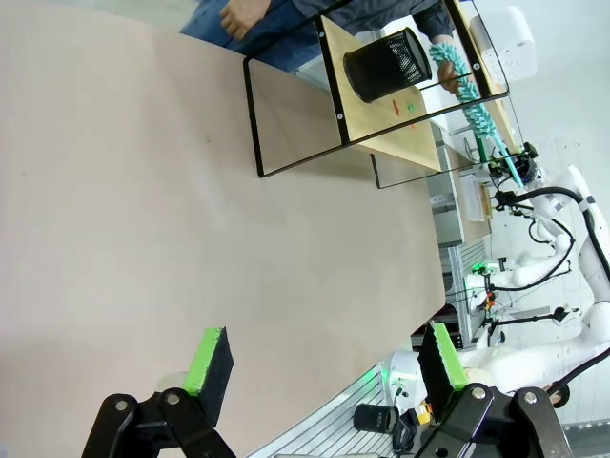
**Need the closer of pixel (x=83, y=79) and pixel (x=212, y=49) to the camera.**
Pixel (x=83, y=79)

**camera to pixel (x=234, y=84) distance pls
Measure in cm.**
49.6 centimeters

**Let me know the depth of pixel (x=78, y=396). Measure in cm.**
25.7 centimeters

